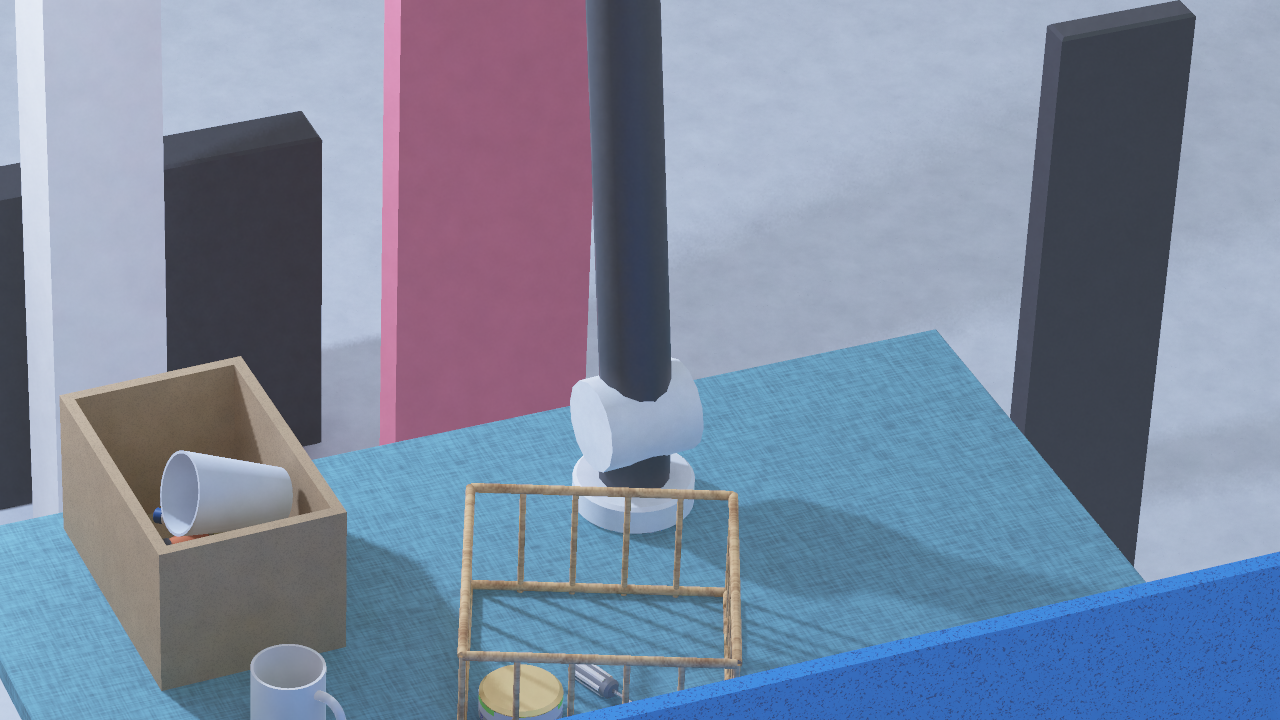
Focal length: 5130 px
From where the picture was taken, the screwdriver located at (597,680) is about 5.19 m away.
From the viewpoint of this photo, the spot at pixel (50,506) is 6.68 m away.
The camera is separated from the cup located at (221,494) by 5.17 m.
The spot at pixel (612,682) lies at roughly 5.18 m from the camera.
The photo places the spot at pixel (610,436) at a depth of 5.36 m.
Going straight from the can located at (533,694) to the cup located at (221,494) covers 0.37 m.
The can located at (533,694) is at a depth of 5.14 m.
